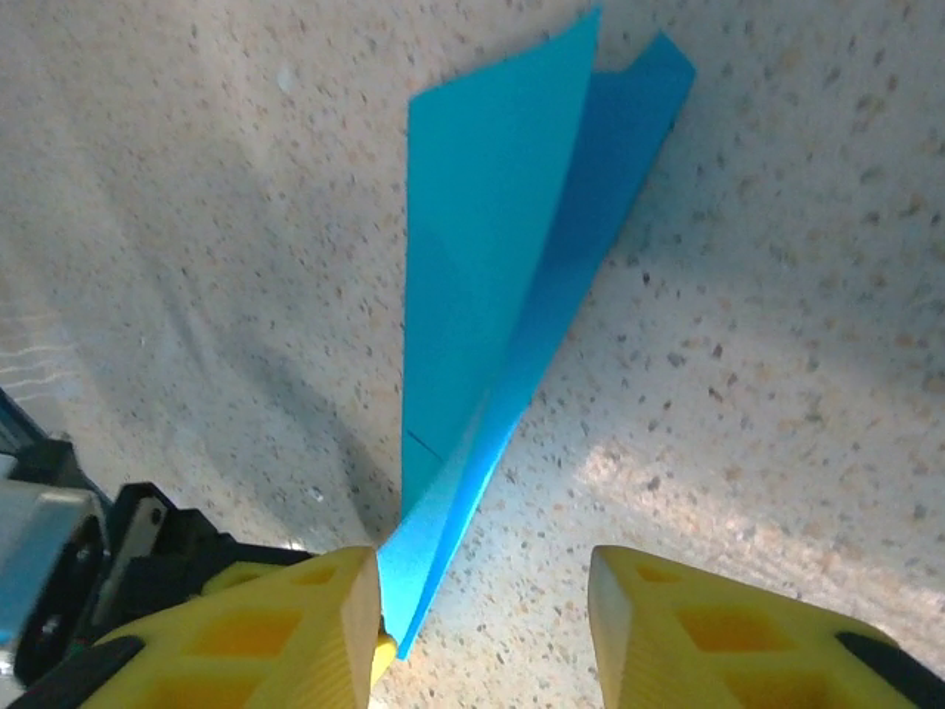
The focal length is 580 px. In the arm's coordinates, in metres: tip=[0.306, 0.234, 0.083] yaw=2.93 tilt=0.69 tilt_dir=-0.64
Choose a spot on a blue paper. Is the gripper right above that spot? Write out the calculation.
Blue paper: at (533, 151)
Going straight down, the gripper lands at: (650, 449)
Gap right in the image ≈ -0.033 m
Gap up in the image ≈ 0.076 m
Image right, in the arm's axes = (cos(yaw), sin(yaw)) = (cos(2.93), sin(2.93)) = (-0.978, 0.210)
Image up, in the arm's axes = (-sin(yaw), cos(yaw)) = (-0.210, -0.978)
Move = gap right × image right + gap up × image up = -0.033 × (-0.978, 0.210) + 0.076 × (-0.210, -0.978) = (0.016, -0.081) m
Goal = tip + move = (0.306, 0.234) + (0.016, -0.081) = (0.322, 0.153) m
Distance to move = √(0.016² + (-0.081)²) = 0.083 m
Lined up (within 0.02 m)? 0.083 ≥ 0.02, so no
